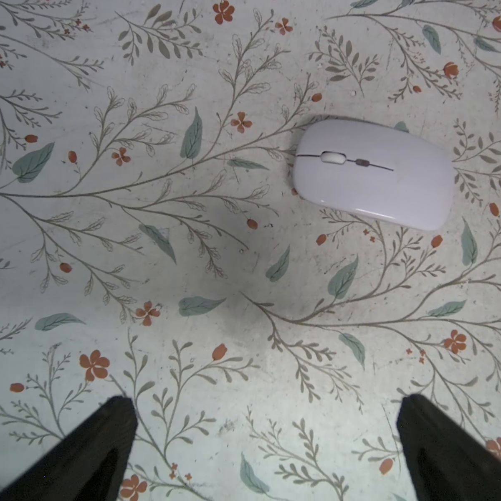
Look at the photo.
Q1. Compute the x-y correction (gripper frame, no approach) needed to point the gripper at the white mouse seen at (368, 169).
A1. Move 6.5 centimetres to the right and 5.0 centimetres up.

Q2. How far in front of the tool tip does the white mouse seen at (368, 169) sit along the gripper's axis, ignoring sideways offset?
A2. Something like 11.6 centimetres.

